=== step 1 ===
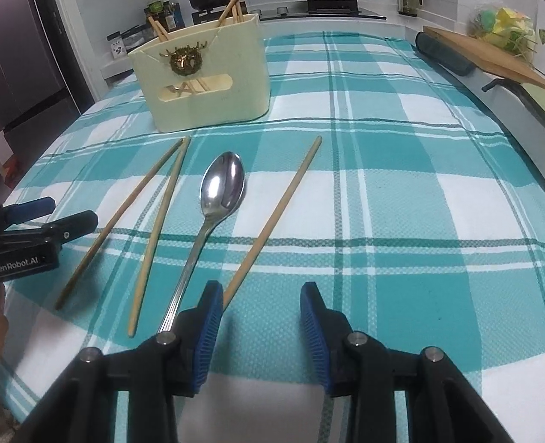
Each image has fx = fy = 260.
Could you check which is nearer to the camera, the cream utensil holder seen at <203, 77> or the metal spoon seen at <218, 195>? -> The metal spoon
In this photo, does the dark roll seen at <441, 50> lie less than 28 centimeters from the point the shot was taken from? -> No
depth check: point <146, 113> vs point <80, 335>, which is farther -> Point <146, 113>
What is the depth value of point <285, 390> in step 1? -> 12.1 centimeters
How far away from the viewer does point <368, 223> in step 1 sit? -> 18.6 centimeters
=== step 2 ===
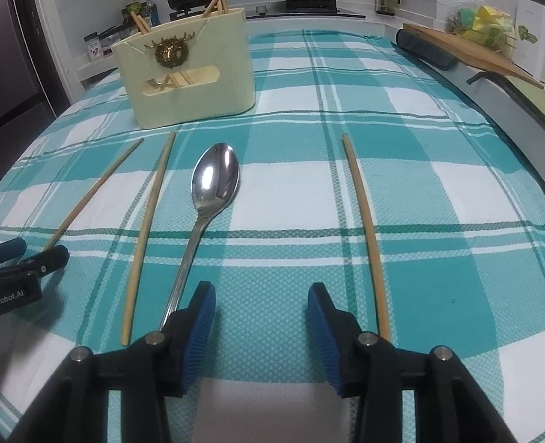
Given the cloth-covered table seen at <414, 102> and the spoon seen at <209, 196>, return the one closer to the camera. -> The spoon
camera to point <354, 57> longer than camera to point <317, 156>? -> Yes
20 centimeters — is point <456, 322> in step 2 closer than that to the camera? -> Yes
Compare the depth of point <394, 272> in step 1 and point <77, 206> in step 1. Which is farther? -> Point <77, 206> in step 1
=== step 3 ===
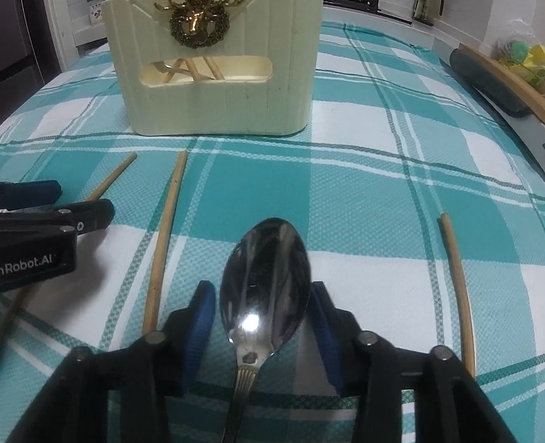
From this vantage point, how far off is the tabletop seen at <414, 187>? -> 17.4 centimeters
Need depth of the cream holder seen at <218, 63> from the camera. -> 15.5 centimeters
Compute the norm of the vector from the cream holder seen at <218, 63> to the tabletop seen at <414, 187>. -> 16.7 centimeters
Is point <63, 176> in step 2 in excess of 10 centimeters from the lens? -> Yes
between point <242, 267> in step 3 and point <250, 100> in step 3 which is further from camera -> Point <250, 100> in step 3
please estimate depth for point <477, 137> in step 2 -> 23.9 centimeters
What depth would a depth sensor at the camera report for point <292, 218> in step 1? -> 20.0 centimeters
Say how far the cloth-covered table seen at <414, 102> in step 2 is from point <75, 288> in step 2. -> 43.0 centimeters
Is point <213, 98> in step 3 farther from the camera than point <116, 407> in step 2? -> Yes
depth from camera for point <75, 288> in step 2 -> 15.4 centimeters
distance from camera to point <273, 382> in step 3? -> 9.9 centimeters
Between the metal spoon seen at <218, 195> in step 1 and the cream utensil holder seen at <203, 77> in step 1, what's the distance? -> 15.9 centimeters
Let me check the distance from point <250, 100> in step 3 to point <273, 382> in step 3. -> 17.5 centimeters
